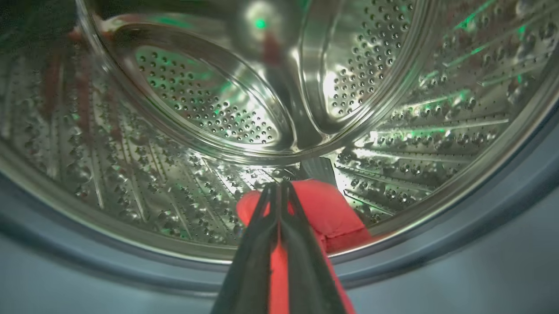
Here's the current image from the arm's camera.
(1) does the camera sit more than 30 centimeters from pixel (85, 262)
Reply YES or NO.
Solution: NO.
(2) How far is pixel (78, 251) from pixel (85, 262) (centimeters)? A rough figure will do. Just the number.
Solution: 1
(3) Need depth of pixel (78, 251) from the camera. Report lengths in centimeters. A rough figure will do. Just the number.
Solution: 15
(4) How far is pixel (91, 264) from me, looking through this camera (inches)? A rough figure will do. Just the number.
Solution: 6
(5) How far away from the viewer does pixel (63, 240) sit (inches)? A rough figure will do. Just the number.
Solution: 6
